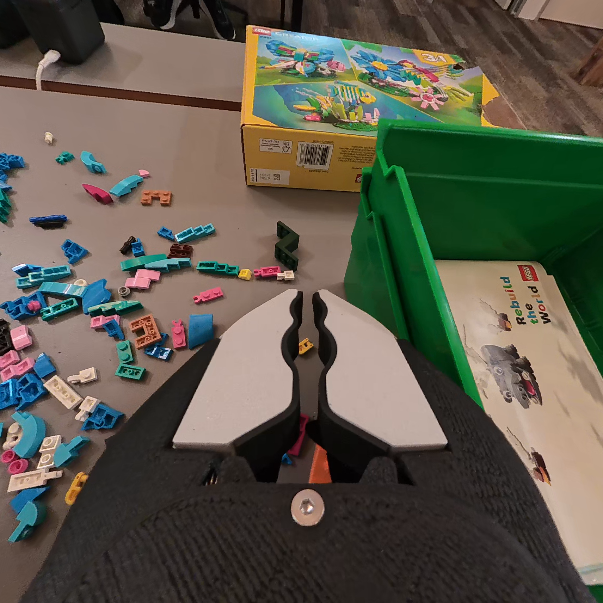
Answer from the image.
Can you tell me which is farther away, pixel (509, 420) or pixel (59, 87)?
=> pixel (59, 87)
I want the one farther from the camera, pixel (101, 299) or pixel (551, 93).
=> pixel (551, 93)
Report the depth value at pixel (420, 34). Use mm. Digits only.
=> 2425
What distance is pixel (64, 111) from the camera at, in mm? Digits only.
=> 314
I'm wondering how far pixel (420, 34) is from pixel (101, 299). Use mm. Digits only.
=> 3342
